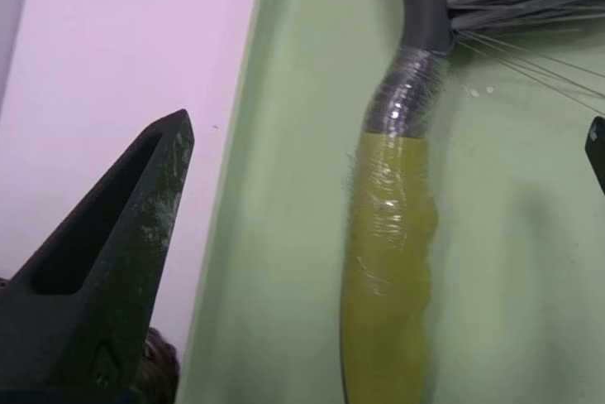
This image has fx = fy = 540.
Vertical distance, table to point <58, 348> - 5 inches
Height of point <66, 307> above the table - 5 inches
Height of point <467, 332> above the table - 0 inches
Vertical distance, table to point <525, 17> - 1 inch
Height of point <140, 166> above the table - 4 inches
